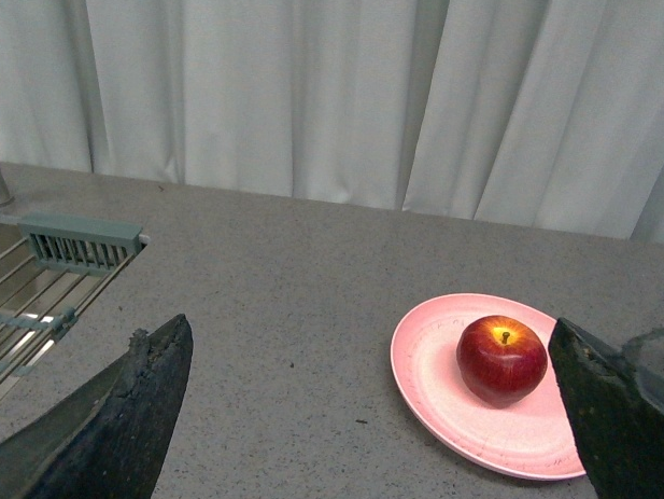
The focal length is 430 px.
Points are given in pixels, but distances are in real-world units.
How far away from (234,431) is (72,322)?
0.269m

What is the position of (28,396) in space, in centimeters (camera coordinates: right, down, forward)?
(-29.2, 14.1, 40.5)

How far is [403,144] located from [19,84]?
2.225 ft

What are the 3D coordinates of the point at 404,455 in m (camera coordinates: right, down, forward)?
(0.063, 0.180, 0.373)

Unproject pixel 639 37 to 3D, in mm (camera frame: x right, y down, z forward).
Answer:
(412, -284, 577)

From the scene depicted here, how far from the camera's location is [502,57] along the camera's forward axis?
0.619 metres

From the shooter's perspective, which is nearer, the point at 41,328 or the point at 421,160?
the point at 41,328

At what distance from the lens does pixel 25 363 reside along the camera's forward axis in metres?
0.462

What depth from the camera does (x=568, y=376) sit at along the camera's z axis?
0.303 ft

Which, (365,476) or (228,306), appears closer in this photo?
(365,476)

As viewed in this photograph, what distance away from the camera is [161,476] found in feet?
1.129

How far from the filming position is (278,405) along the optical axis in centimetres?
41.0

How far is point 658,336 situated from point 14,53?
3.437ft

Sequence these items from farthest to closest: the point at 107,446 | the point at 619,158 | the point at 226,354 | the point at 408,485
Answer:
1. the point at 619,158
2. the point at 226,354
3. the point at 408,485
4. the point at 107,446

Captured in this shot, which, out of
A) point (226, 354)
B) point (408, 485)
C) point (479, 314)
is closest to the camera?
point (408, 485)

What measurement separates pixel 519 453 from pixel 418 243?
0.359 meters

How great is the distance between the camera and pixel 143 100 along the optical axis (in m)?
0.738

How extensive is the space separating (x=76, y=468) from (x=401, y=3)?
0.666 metres

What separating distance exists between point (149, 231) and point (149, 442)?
646mm

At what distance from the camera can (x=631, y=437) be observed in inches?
3.00

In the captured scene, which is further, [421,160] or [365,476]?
[421,160]

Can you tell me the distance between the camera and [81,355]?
1.478ft

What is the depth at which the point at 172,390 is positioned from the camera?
8.7 cm
